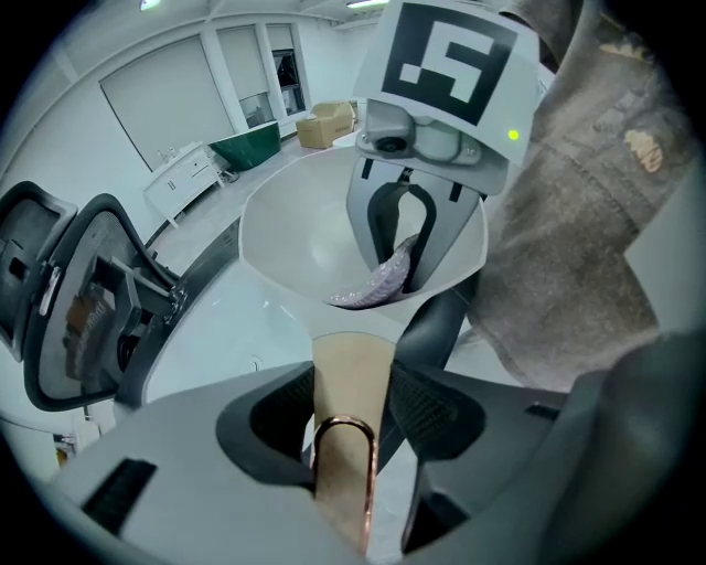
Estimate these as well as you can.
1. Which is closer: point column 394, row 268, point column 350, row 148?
point column 394, row 268
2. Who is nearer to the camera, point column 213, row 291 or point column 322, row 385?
point column 322, row 385
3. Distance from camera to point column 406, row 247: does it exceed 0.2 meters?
no
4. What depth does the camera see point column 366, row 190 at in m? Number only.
0.118
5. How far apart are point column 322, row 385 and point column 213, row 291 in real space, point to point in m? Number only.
0.329
